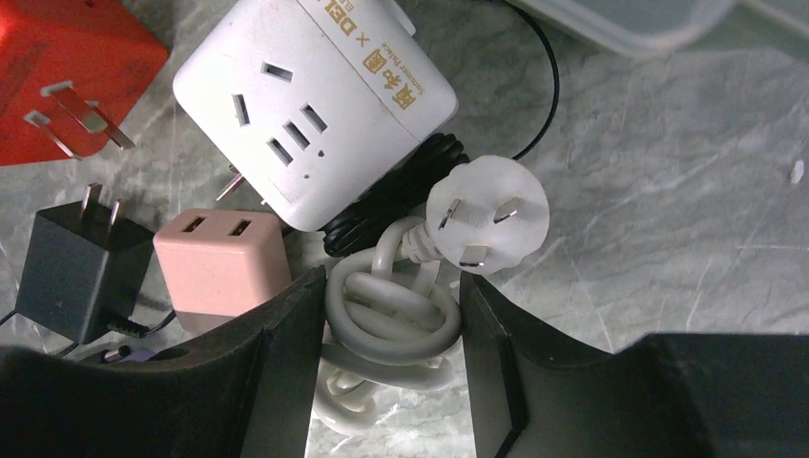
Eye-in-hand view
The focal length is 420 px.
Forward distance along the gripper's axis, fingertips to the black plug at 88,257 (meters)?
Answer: 0.012 meters
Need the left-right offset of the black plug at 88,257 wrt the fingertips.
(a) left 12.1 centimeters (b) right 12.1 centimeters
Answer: (a) left 12.1 centimeters
